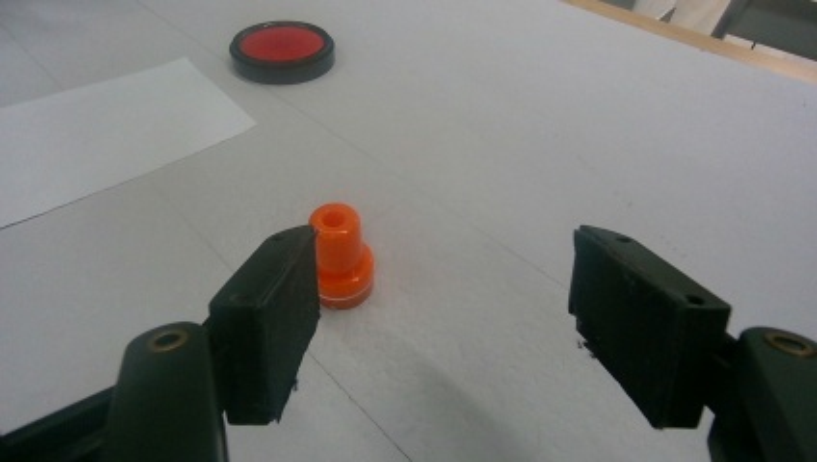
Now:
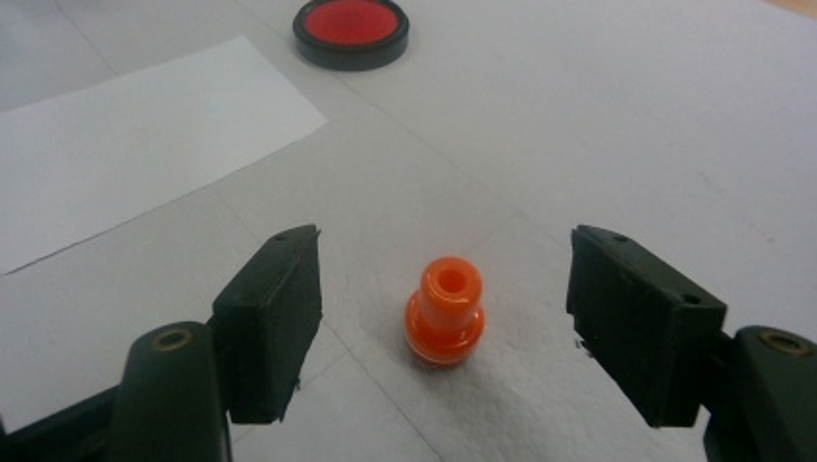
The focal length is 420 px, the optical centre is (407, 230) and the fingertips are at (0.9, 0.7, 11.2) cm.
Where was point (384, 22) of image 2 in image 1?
[311, 43]
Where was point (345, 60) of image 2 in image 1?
[276, 75]
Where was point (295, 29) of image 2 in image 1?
[232, 51]
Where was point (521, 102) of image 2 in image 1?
[430, 106]
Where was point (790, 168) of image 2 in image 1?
[654, 152]
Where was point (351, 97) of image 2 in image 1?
[280, 105]
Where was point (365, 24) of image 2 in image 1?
[294, 44]
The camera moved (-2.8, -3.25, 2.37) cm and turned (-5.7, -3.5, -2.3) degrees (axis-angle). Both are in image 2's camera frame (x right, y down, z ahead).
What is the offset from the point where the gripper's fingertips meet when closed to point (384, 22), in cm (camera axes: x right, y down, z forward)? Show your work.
Match in image 1: (311, 43)
Lens distortion: small
With the camera's turn undone = (311, 43) rotated by (5.7, 3.5, 2.3) degrees = (342, -10)
Disparity in x = 342 − 384 = -42 px
Pixels from centre = 342 − 407 = -65 px
Depth = (focal length × move right − pixels from centre × move ahead) / disparity = (420 × (-2.8) − (-65) × 2.37) / (-42) = (-1176 − (-154.05)) / (-42) = -1021.95 / (-42) = 24.3 cm
Right of the camera = (x − centre x) × depth / focal length = (384 − 407) × 24.3 / 420 = -1.3 cm
Down from the camera = (y − centre y) × depth / focal length = (22 − 230) × 24.3 / 420 = -12.0 cm
From the fingertips = (right, down, depth) − fingertips = (-1.3, -12.0, 24.3) − (0.9, 0.7, 11.2) = (-2.2, -12.7, 13.1) cm
Between the fingers? no
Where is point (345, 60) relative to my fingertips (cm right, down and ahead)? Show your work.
Match in image 1: (276, 75)
Lens distortion: small
With the camera's turn undone = (276, 75) rotated by (5.7, 3.5, 2.3) degrees = (306, 24)
Disparity in x = 306 − 345 = -39 px
Pixels from centre = 306 − 407 = -101 px
Depth = (focal length × move right − pixels from centre × move ahead) / disparity = (420 × (-2.8) − (-101) × 2.37) / (-39) = (-1176 − (-239.37)) / (-39) = -936.63 / (-39) = 24.0 cm
Right of the camera = (x − centre x) × depth / focal length = (345 − 407) × 24.0 / 420 = -3.5 cm
Down from the camera = (y − centre y) × depth / focal length = (60 − 230) × 24.0 / 420 = -9.7 cm
From the fingertips = (right, down, depth) − fingertips = (-3.5, -9.7, 24.0) − (0.9, 0.7, 11.2) = (-4.4, -10.4, 12.8) cm
Between the fingers? no
